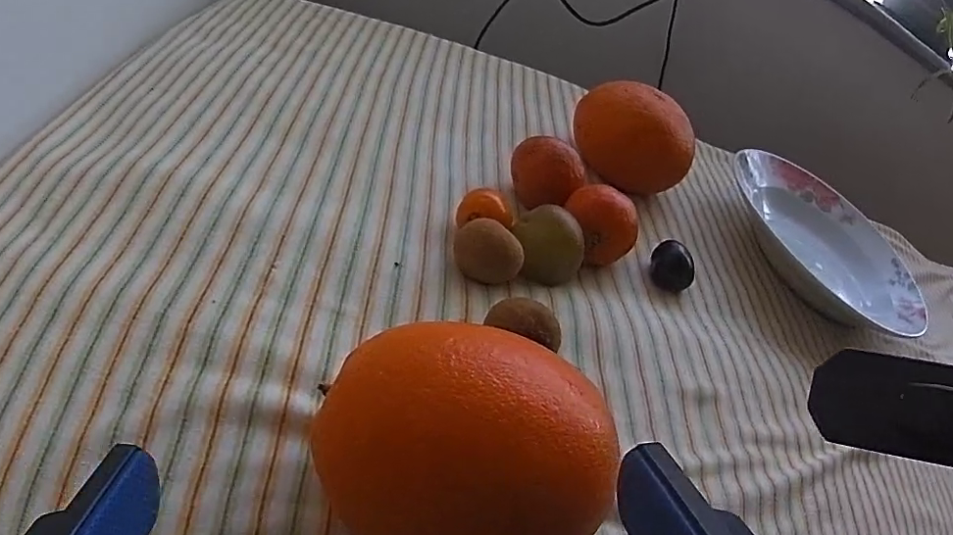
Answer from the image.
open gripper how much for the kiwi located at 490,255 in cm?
2.7cm.

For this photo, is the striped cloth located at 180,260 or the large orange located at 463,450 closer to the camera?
The large orange.

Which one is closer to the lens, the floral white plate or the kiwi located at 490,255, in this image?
The kiwi.

